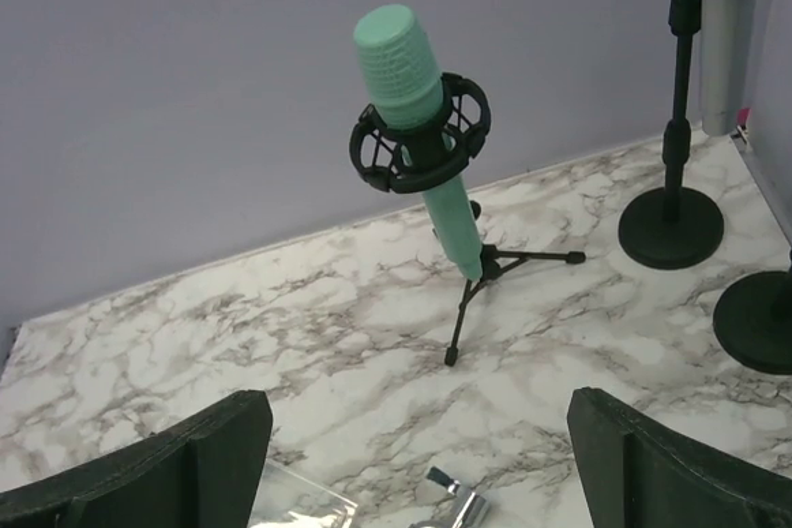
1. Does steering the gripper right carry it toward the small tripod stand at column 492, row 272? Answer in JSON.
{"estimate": true}
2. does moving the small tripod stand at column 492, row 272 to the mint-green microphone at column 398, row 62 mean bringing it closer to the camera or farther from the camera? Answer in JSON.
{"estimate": "closer"}
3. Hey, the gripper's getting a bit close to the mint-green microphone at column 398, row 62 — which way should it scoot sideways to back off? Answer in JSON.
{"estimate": "right"}
